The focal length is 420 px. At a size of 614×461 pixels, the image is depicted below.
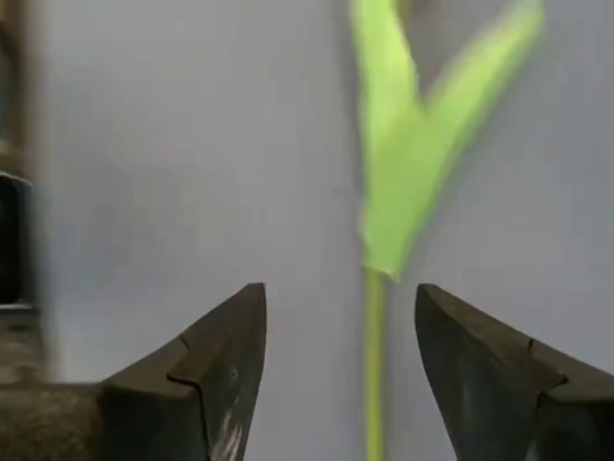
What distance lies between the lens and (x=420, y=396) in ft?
0.409

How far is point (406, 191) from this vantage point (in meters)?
0.134

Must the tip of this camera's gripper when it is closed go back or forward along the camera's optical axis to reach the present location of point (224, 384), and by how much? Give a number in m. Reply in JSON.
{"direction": "back", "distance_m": 0.042}

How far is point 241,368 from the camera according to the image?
0.077 metres

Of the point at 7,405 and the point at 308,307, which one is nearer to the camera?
the point at 7,405

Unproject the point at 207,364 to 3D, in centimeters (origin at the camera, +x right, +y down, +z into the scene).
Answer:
(-1.5, 2.0, 6.3)

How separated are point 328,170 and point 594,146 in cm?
8.5

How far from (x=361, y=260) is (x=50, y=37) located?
0.144 m

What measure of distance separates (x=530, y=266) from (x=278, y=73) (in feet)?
0.344

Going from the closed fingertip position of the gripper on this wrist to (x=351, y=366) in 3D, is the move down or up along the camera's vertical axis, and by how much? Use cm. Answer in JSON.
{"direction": "down", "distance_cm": 2.3}

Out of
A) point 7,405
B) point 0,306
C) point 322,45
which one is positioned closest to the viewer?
point 7,405

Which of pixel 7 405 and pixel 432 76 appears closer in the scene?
pixel 7 405

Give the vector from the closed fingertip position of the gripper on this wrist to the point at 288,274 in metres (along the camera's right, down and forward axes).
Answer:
(-0.016, -0.005, 0.025)

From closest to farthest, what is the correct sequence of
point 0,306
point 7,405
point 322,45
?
point 7,405
point 0,306
point 322,45

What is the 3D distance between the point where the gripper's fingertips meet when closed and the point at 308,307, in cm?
2.5

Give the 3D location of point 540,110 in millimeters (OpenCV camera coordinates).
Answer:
(76, -39, 135)

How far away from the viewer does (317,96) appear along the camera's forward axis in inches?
5.60

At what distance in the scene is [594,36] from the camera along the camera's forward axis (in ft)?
0.449

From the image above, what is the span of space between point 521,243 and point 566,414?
85mm

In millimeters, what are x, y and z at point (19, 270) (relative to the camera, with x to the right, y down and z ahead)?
(-93, 13, 132)

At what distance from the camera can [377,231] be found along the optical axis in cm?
13.2

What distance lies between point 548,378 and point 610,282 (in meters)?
0.086

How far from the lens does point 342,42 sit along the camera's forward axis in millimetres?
145

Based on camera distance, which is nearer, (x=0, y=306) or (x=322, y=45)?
(x=0, y=306)

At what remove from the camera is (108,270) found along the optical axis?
5.48 inches

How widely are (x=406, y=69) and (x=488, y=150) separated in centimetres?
3.8

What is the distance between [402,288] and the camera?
130 mm
